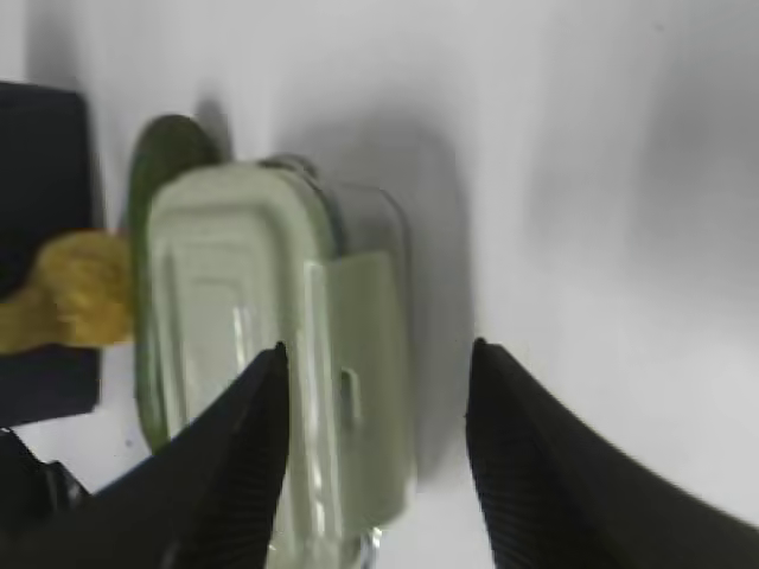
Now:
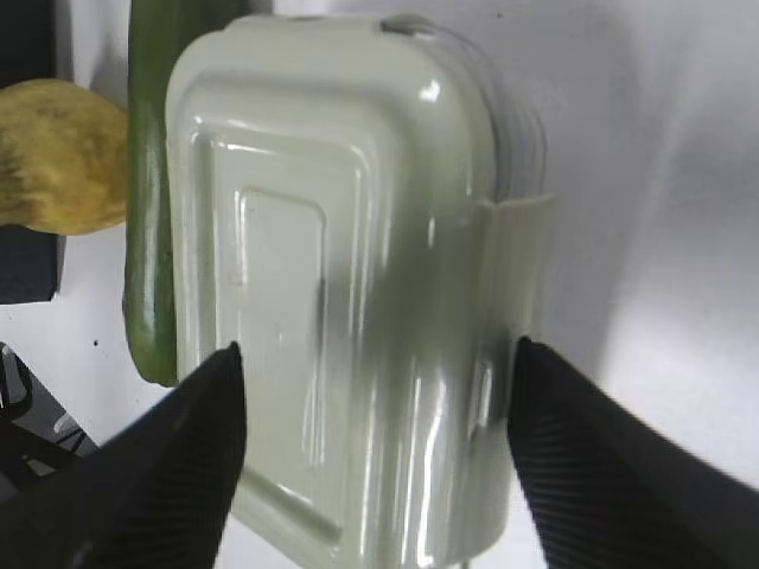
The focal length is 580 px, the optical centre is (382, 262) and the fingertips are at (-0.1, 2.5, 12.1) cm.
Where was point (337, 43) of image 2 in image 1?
[234, 178]
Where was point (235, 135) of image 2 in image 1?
[185, 248]
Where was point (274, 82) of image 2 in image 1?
[202, 208]
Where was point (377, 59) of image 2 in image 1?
[255, 184]
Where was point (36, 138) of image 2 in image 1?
[69, 273]
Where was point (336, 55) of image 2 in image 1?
[234, 185]
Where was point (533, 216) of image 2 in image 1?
[364, 269]
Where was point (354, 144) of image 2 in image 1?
[247, 238]
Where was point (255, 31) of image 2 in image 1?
[192, 178]
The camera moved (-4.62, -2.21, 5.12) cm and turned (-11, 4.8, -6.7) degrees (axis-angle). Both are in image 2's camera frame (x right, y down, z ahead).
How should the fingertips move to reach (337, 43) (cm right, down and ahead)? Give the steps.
In image 1: (234, 178)
Lens distortion: small
Without the rotation = (234, 178) rotated by (11, -4.8, 6.7) degrees = (190, 35)
Parallax in x = 190 - 337 = -147 px
Pixels from centre = 190 - 382 = -192 px
Depth = (focal length · move right - pixels from centre · move ahead) / parallax = (580 · (-4.62) - (-192) · 5.12) / (-147) = (-2679.6 - (-983.04)) / (-147) = -1696.56 / (-147) = 11.5 cm
Right of the camera = (x - centre x) · depth / focal length = (337 - 382) · 11.5 / 580 = -0.9 cm
Down from the camera = (y - centre y) · depth / focal length = (43 - 262) · 11.5 / 580 = -4.3 cm
Offset = (right, down, depth) - fingertips = (-0.9, -4.3, 11.5) - (-0.1, 2.5, 12.1) = (-0.8, -6.8, -0.6) cm
Between the fingers? no
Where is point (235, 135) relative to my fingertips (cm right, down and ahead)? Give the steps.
In image 1: (185, 248)
Lens distortion: small
Without the rotation = (185, 248) rotated by (11, -4.8, 6.7) degrees = (133, 105)
Parallax in x = 133 - 235 = -102 px
Pixels from centre = 133 - 382 = -249 px
Depth = (focal length · move right - pixels from centre · move ahead) / parallax = (580 · (-4.62) - (-249) · 5.12) / (-102) = (-2679.6 - (-1274.88)) / (-102) = -1404.72 / (-102) = 13.8 cm
Right of the camera = (x - centre x) · depth / focal length = (235 - 382) · 13.8 / 580 = -3.5 cm
Down from the camera = (y - centre y) · depth / focal length = (135 - 262) · 13.8 / 580 = -3.0 cm
Offset = (right, down, depth) - fingertips = (-3.5, -3.0, 13.8) - (-0.1, 2.5, 12.1) = (-3.4, -5.5, 1.7) cm
Between the fingers? no
